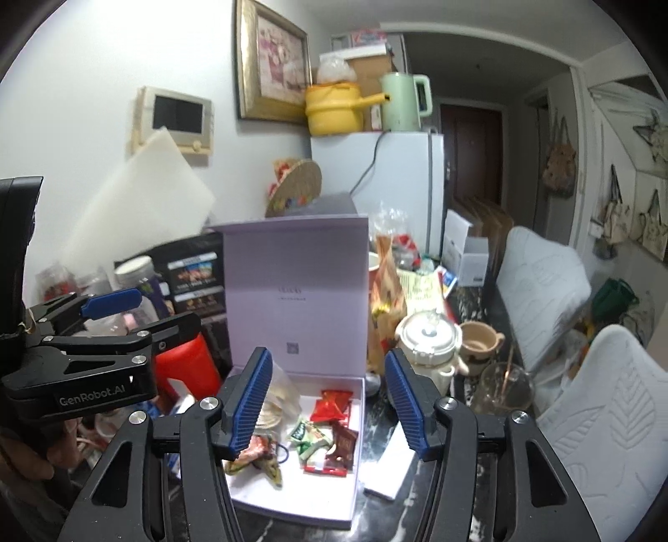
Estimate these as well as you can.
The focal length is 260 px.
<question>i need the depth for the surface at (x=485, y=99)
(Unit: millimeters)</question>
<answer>2245 mm</answer>
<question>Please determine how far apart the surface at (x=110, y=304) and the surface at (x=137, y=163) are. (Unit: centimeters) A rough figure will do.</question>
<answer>38 cm</answer>
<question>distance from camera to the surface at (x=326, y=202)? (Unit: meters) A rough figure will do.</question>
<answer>0.52 m</answer>
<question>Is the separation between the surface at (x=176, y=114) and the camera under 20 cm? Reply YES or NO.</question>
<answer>NO</answer>
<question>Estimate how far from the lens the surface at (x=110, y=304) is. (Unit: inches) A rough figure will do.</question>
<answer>6 in</answer>
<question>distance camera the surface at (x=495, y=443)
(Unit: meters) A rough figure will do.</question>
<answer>0.06 m</answer>
